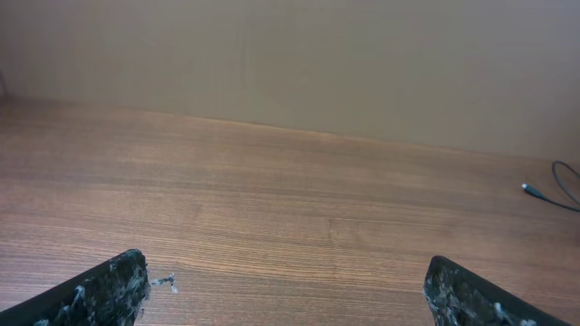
The wall near (290, 62) is at a depth of 56 centimetres.
The distance from the camera to the spot at (388, 230) is 38 centimetres.
The real-world distance between the spot at (275, 81) and the wall near (290, 62) is approximately 5 centimetres.
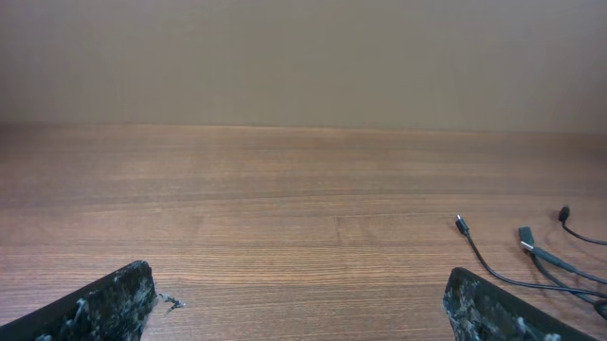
The spot at (471, 130) is at a depth of 65 centimetres.
The distance from the camera to the spot at (256, 56) is 55 centimetres.
The real-world distance between the plain beige wall near (303, 57) and the spot at (355, 190) is approximately 27 centimetres.
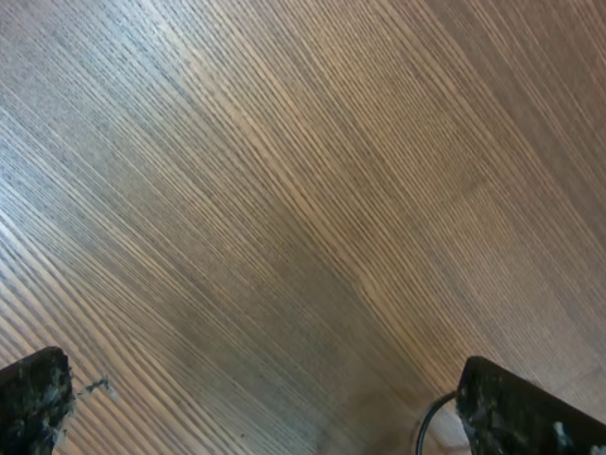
The spot at (529, 132) is at a depth of 25 centimetres.
The distance from the camera to the spot at (445, 195) is 25 centimetres.
The real-world distance between the spot at (33, 153) and the spot at (505, 47) is approximately 26 centimetres.
